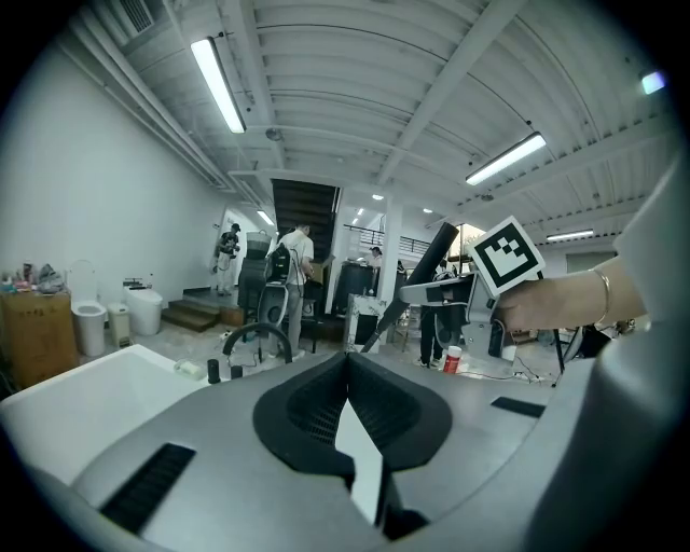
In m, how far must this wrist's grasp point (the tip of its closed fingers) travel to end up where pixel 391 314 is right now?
0.23

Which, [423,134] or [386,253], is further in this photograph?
[386,253]

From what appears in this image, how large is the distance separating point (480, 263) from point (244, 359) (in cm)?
234.7

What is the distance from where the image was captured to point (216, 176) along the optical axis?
2.63 metres

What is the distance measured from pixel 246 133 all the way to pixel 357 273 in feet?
10.97

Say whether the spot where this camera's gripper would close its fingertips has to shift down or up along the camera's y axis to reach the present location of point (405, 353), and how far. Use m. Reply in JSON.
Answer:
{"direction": "down", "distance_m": 1.472}

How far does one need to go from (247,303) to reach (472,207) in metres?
4.95

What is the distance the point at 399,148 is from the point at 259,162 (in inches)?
111.03

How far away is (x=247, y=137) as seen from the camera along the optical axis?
213.6 cm

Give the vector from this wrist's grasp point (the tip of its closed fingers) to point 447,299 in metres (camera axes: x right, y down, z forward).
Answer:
(0.133, -0.014, 0.092)

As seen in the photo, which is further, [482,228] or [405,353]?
[482,228]

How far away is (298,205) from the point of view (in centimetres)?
386.6

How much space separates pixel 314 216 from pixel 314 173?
1.30 metres

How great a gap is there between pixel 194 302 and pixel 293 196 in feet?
10.52

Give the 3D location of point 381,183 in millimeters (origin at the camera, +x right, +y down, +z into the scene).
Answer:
(718, -1767, 3065)

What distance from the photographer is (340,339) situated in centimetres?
295.6

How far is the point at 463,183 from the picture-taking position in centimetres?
265.4

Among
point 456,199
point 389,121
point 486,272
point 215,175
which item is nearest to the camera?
point 486,272

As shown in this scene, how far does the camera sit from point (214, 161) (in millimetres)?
2428

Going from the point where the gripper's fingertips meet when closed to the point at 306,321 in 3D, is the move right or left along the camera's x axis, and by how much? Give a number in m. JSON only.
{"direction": "left", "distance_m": 0.657}

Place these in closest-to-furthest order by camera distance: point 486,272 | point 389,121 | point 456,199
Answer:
point 486,272, point 389,121, point 456,199

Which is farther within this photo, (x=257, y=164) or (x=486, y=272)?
(x=257, y=164)

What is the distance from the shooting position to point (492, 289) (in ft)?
0.48

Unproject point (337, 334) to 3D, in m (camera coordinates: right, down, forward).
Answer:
(-0.148, 1.216, 2.951)

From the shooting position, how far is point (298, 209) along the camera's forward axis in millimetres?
3923

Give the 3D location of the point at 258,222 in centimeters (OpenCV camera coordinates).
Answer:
(-316.8, -173.1, 537.7)

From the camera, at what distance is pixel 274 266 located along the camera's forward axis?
1845 millimetres
